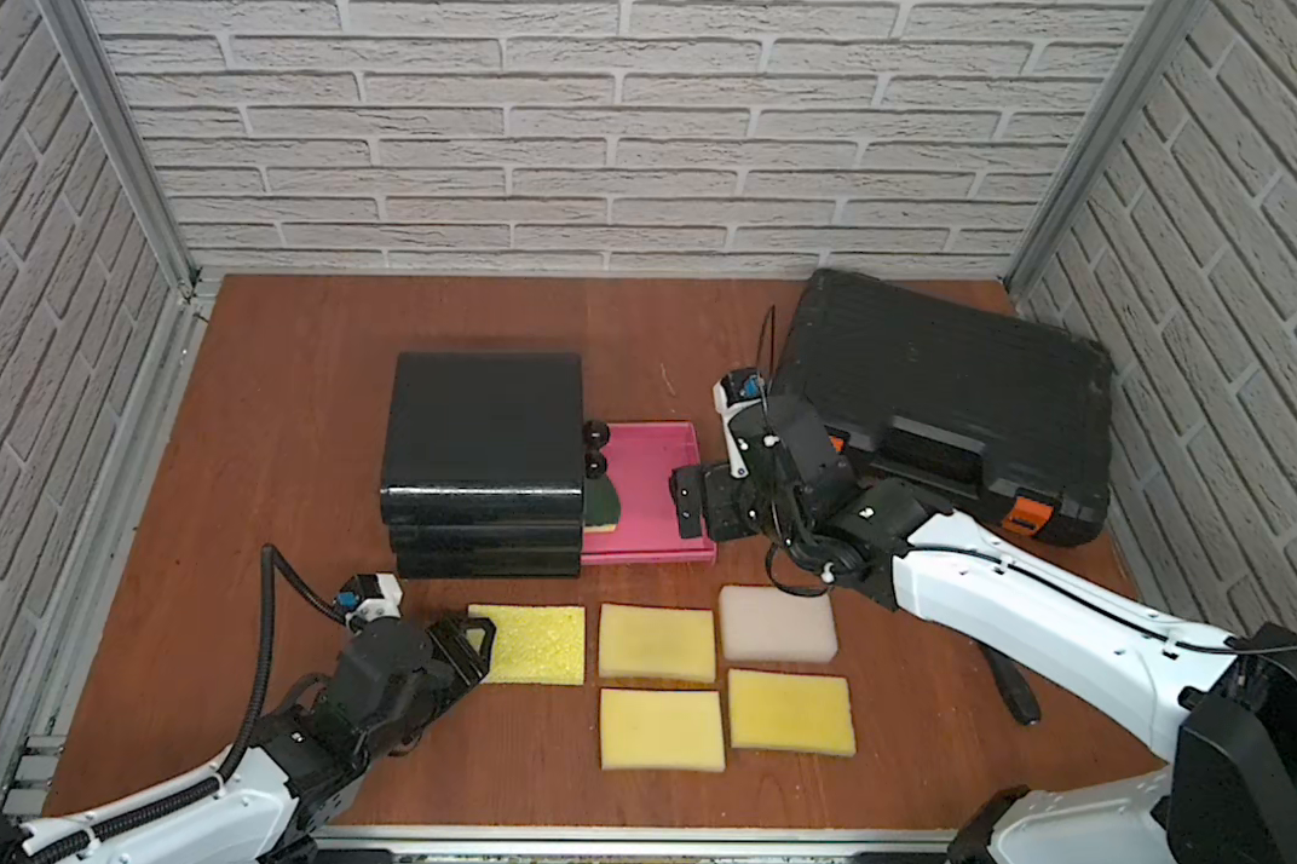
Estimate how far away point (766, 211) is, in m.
1.194
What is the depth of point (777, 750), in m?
0.834
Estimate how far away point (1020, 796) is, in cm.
67.7
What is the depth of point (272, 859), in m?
0.635
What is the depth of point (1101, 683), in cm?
48.2
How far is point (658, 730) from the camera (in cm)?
83.8
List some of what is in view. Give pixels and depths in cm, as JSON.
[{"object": "black drawer cabinet", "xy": [484, 454], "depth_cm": 83.5}, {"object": "green wavy scouring sponge", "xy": [601, 513], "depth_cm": 96.6}, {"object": "black plastic tool case", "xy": [1007, 419], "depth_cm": 100.1}]
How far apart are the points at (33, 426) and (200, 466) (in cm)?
18.2
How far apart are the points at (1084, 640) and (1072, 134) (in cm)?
83.6
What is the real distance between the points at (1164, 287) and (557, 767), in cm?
83.8
